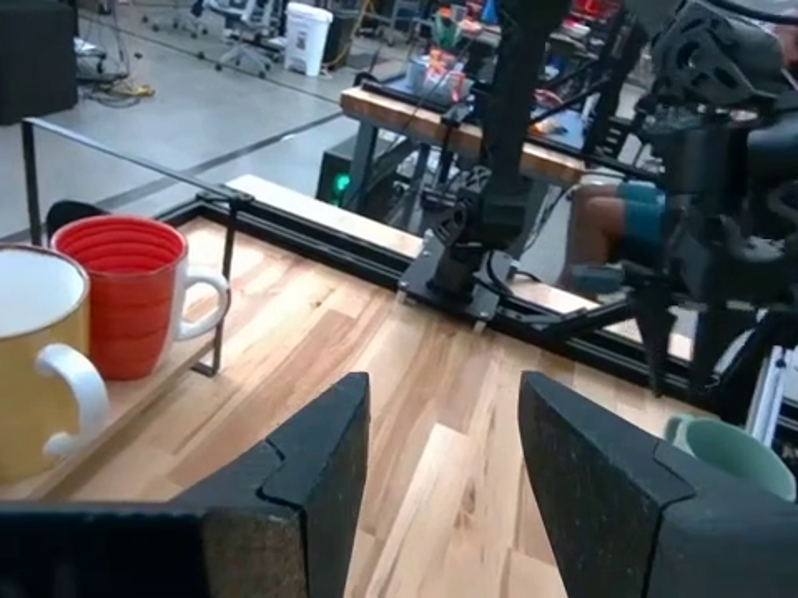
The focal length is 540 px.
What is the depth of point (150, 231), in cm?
41.0
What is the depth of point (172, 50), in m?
5.29
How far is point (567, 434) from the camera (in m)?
0.08
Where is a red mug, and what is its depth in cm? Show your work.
Position in the image: (130, 249)
Edge pixels: (124, 216), (167, 347)
Apparent size = √((167 − 124)² + (347 − 216)²) = 138 px
True size ≈ 10.6 cm
Depth = focal length × true size / apparent size = 540 × 10.6 / 138 = 41.5 cm
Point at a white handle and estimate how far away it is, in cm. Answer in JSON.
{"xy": [60, 362], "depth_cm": 27.3}
